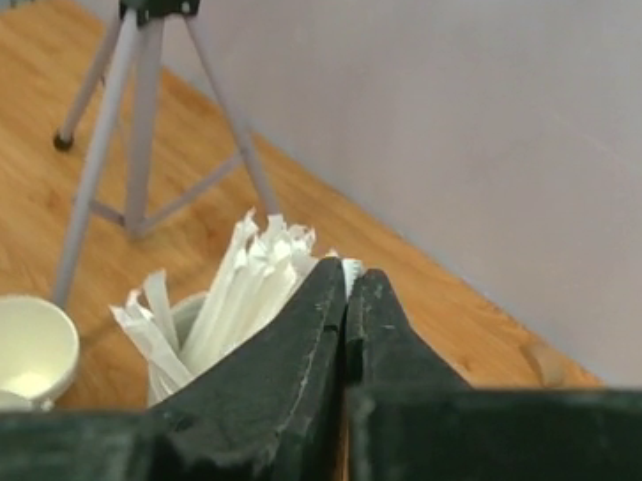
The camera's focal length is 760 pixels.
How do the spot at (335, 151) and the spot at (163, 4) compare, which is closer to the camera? the spot at (163, 4)
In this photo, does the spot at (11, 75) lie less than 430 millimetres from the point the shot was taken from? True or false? false
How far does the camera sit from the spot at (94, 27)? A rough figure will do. about 974 millimetres
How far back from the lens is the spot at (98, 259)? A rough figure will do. about 744 millimetres
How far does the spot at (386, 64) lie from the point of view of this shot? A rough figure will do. about 746 millimetres
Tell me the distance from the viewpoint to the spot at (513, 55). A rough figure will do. about 652 millimetres
